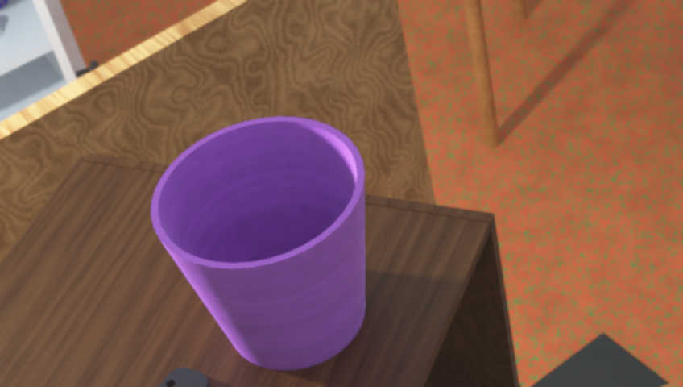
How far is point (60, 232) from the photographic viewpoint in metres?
0.642

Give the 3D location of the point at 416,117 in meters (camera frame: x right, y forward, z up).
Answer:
(0.073, 1.273, 0.075)

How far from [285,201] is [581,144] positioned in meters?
1.815

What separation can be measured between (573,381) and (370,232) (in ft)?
1.913

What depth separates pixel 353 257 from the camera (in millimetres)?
521

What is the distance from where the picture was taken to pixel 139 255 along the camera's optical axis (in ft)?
2.032

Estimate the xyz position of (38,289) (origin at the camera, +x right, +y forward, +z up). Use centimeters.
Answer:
(-14.4, 61.5, -4.6)

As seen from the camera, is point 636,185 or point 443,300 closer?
point 443,300

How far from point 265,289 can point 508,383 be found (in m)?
0.216

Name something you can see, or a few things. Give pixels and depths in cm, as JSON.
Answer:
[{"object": "cup", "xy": [267, 215], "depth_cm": 57.5}]

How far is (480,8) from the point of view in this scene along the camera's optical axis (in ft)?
7.086

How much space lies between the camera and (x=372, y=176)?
1.278m

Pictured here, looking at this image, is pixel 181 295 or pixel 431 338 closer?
pixel 431 338

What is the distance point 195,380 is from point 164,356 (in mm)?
24

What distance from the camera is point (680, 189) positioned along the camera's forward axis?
2.202 m

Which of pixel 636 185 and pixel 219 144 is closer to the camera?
pixel 219 144

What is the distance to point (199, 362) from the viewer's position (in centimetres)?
56.3

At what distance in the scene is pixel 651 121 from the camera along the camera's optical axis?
2.337 m
